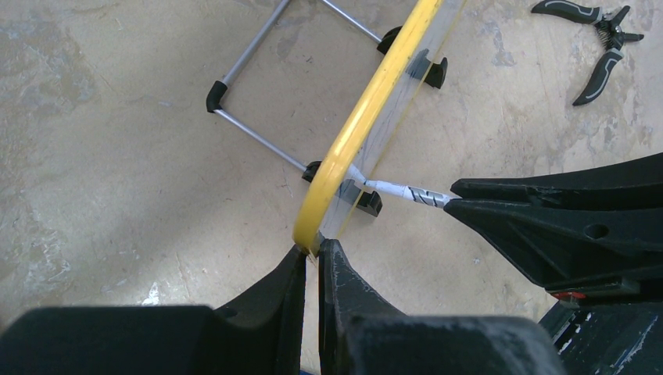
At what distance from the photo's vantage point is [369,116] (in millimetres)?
105

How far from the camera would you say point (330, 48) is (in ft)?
1.033

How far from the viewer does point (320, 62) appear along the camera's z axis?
12.23 inches

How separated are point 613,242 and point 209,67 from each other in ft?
0.977

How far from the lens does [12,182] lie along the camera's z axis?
9.26 inches

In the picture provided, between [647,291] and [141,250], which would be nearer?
[647,291]

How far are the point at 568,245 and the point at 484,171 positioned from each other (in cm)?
17.6

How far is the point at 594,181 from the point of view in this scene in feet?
0.576

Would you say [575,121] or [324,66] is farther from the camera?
[575,121]

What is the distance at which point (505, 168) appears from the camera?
14.02 inches

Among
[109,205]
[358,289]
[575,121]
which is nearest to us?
[358,289]

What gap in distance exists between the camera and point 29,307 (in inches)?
9.04

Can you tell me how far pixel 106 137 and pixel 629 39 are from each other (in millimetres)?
599

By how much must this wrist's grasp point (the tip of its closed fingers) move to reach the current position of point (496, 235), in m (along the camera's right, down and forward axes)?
(0.108, 0.004, 0.062)

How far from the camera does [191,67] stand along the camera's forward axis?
27.8cm

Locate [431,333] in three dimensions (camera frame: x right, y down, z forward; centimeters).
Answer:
(0.9, 1.4, 3.3)

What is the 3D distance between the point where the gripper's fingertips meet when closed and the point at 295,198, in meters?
0.145

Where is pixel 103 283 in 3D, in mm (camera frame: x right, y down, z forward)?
(-171, 68, 243)

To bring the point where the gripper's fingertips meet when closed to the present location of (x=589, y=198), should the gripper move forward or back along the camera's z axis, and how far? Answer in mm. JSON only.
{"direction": "forward", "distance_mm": 30}

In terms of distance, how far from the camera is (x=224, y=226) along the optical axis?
0.271m

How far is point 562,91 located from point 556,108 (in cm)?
2.6

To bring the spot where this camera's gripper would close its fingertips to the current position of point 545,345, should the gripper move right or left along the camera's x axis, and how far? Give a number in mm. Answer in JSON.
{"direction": "right", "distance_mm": 31}

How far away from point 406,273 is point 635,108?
381 mm

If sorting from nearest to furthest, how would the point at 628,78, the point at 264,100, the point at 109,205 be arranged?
the point at 109,205 → the point at 264,100 → the point at 628,78

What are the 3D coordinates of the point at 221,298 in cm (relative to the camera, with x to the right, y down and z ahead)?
(-9.1, 8.5, 26.4)

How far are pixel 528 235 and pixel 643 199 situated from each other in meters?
0.054

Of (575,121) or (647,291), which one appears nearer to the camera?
(647,291)
